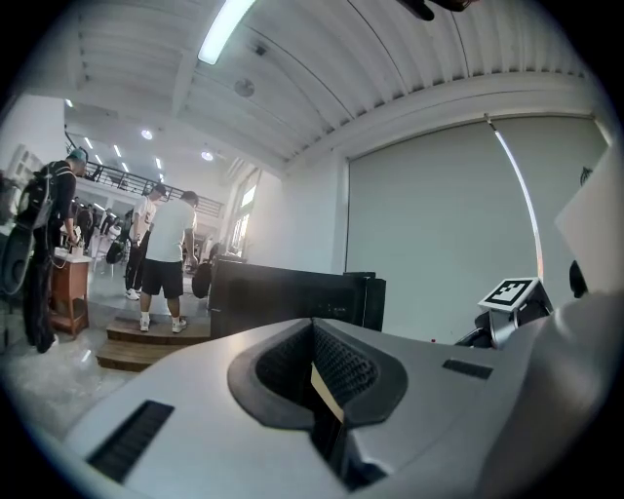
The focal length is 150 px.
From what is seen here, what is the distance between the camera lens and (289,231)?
7.469ft

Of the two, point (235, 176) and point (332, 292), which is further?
point (235, 176)

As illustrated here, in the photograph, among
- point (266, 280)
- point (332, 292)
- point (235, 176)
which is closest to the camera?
point (266, 280)

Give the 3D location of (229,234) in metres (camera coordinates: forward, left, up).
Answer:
(6.039, 3.663, 0.637)

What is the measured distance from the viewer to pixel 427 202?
3.962 feet

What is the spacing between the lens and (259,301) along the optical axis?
34.4cm

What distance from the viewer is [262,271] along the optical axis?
1.156 feet

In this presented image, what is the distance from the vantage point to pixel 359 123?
158.3 cm

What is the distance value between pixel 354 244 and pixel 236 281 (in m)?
1.554

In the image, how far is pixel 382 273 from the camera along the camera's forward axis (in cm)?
141.4

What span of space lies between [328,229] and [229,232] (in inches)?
233.95

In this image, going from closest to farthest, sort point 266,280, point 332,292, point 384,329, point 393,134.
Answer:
point 266,280
point 332,292
point 384,329
point 393,134

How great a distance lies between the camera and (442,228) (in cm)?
108.2

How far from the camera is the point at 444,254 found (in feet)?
3.414

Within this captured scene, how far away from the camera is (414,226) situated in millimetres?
1272

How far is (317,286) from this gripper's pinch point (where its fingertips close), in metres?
0.287

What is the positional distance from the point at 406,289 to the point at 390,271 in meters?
0.235

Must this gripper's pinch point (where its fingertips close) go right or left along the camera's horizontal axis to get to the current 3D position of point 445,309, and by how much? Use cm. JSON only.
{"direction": "right", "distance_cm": 110.9}

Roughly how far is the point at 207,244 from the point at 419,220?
25.655ft

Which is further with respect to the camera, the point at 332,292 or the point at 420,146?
the point at 420,146

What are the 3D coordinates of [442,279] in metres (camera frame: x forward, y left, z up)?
(1.016, -1.116, -0.263)

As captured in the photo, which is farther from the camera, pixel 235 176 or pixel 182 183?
pixel 235 176

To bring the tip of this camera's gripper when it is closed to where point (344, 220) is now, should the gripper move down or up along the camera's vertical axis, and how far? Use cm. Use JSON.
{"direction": "up", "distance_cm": 40.4}

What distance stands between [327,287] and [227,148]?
269.2cm

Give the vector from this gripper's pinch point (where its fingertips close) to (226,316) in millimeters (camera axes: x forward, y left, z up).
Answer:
(202, 216, -111)

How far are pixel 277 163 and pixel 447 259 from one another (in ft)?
9.646

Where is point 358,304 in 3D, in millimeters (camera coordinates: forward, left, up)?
(397, -132, -160)
